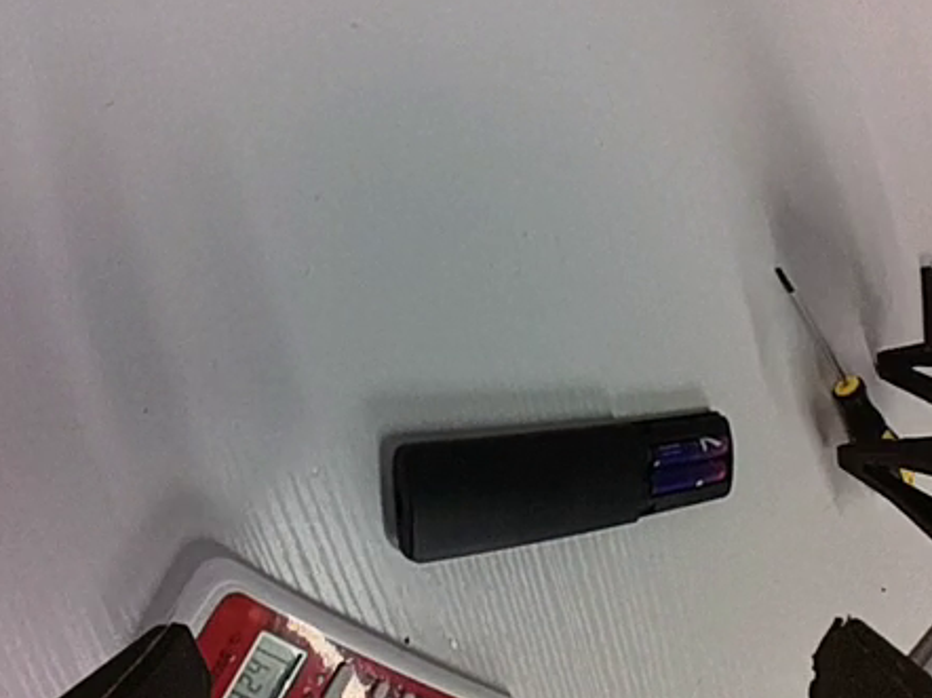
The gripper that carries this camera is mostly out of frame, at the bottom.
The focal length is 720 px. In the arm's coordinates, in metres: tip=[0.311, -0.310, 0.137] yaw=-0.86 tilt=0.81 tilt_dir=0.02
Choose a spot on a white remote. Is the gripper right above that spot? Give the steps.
White remote: at (319, 694)
Spot straight below the gripper: (265, 536)
Offset right in the image ≈ 0.011 m
Offset up in the image ≈ -0.049 m
Image right, in the arm's axes = (cos(yaw), sin(yaw)) = (cos(-0.86), sin(-0.86)) = (0.652, -0.758)
Image up, in the arm's axes = (-sin(yaw), cos(yaw)) = (0.758, 0.652)
Move = offset right × image right + offset up × image up = 0.011 × (0.652, -0.758) + (-0.049) × (0.758, 0.652) = (-0.030, -0.040) m
Goal = tip + move = (0.311, -0.310) + (-0.030, -0.040) = (0.281, -0.350) m
Distance to move = √((-0.030)² + (-0.040)²) = 0.050 m
Lined up (within 0.02 m)? 0.050 ≥ 0.02, so no
